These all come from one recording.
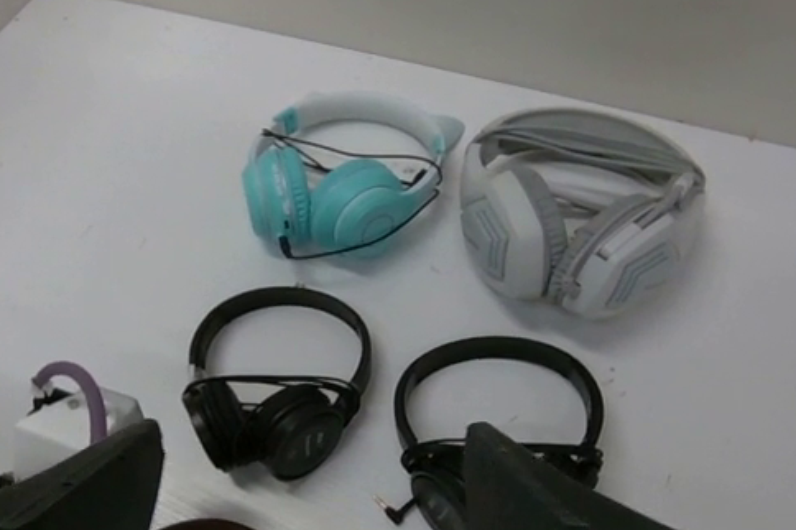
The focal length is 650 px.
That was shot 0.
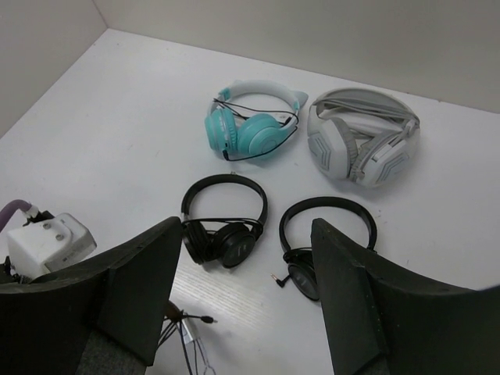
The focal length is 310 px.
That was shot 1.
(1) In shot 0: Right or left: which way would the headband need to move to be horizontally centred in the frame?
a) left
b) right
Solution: b
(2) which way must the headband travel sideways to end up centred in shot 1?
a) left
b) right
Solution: a
